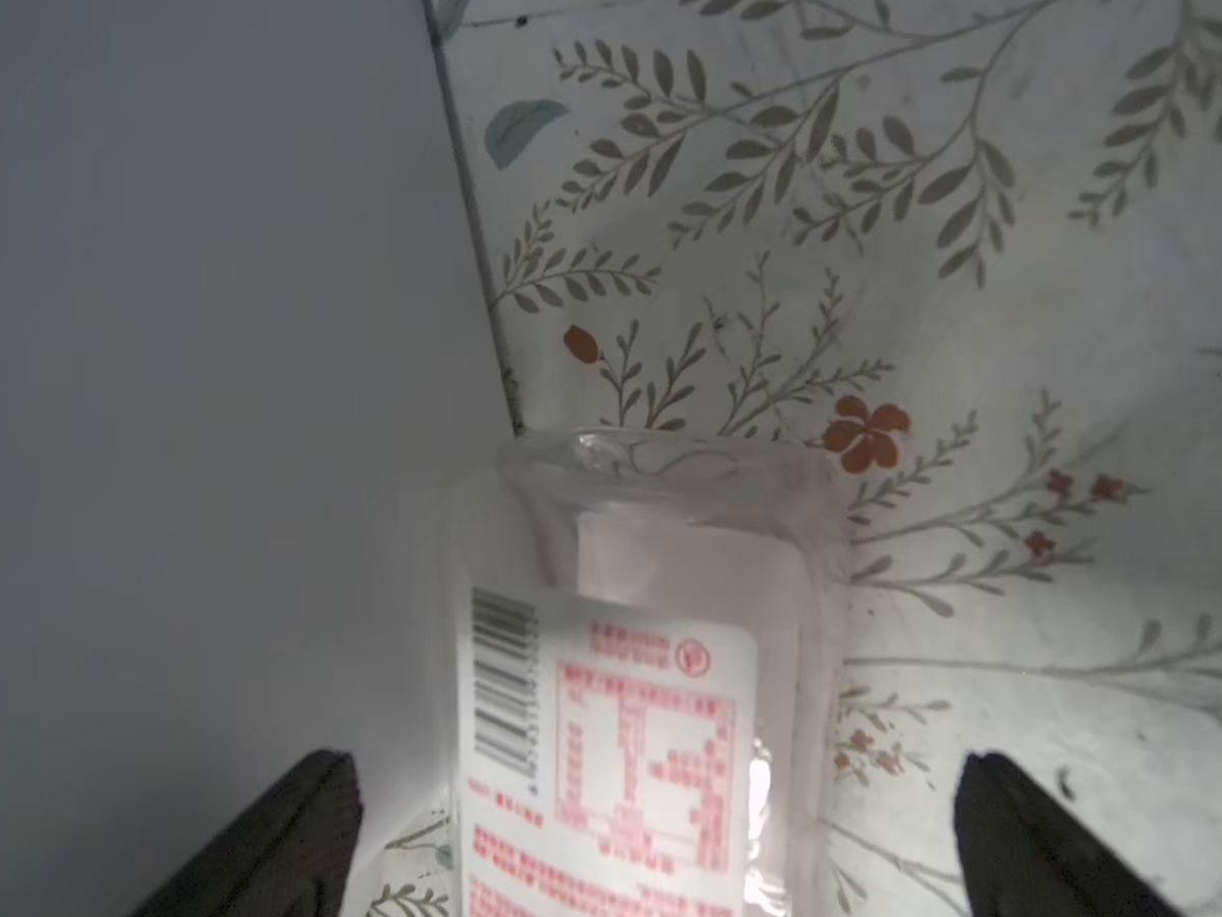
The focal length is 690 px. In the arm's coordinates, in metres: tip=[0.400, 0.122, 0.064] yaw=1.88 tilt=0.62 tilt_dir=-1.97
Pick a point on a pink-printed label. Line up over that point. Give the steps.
Pink-printed label: pixel (614, 757)
Where the gripper would land: (670, 767)
Gap right in the picture ≈ -0.009 m
Gap up in the picture ≈ 0.000 m
Picture right, in the arm's axes = (cos(yaw), sin(yaw)) = (cos(1.88), sin(1.88)) = (-0.304, 0.953)
Picture up, in the arm's axes = (-sin(yaw), cos(yaw)) = (-0.953, -0.304)
Move = gap right * picture right + gap up * picture up = -0.009 * (-0.304, 0.953) + 0.000 * (-0.953, -0.304) = (0.003, -0.009) m
New position = tip + move = (0.400, 0.122) + (0.003, -0.009) = (0.403, 0.113) m
Distance to move = sqrt(0.003^2 + (-0.009)^2) = 0.009 m
Lined up already (within 0.02 m)? 0.009 < 0.02, so yes
